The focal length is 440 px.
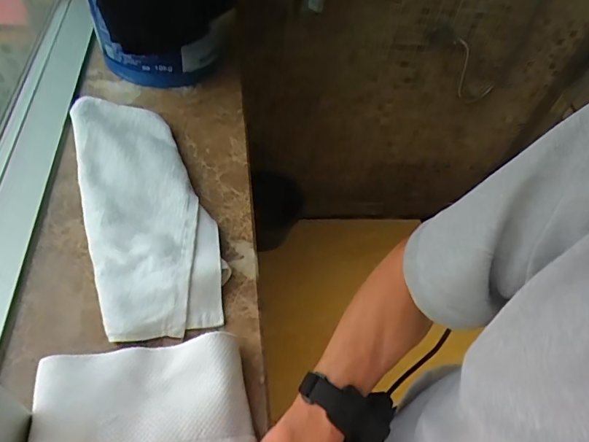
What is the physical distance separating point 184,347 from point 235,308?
89 mm

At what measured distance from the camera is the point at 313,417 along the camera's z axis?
0.381 metres

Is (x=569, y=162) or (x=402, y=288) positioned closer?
(x=569, y=162)

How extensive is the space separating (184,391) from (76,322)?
160 mm

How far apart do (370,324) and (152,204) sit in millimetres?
325

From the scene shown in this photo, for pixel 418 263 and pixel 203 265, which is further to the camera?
pixel 203 265

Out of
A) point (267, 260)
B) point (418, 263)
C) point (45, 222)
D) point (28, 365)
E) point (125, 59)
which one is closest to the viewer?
point (418, 263)

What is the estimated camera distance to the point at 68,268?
21.15 inches

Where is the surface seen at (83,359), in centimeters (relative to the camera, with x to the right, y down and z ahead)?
(-21.2, 13.9, 44.4)

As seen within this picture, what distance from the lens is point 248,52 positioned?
1103 mm

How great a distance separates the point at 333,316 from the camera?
4.716ft

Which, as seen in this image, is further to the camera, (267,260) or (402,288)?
(267,260)

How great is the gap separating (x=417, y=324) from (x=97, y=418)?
0.307m

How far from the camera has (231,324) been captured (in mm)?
523

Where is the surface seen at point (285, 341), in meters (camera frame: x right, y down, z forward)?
(-0.029, 0.381, 1.400)

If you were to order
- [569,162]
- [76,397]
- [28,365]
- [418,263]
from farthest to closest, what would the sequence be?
[28,365] > [76,397] > [418,263] > [569,162]

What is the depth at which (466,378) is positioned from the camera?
0.294 m

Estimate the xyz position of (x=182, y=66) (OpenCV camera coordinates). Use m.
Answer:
(-0.176, -0.244, 0.697)

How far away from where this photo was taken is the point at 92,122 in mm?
615

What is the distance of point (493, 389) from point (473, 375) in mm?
22

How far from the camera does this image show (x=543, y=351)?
23.2 cm

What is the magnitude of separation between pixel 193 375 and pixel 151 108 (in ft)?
1.441

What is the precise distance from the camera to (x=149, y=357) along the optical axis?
0.454 m
